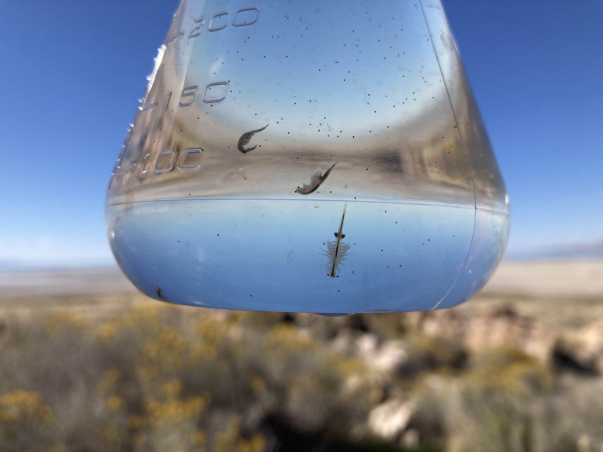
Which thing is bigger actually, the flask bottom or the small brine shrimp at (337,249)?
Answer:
The flask bottom
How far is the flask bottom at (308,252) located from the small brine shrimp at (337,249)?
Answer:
~5 millimeters
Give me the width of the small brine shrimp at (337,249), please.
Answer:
~3 millimeters
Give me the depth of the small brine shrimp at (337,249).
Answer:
~127 millimeters
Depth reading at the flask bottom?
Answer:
~127 millimeters
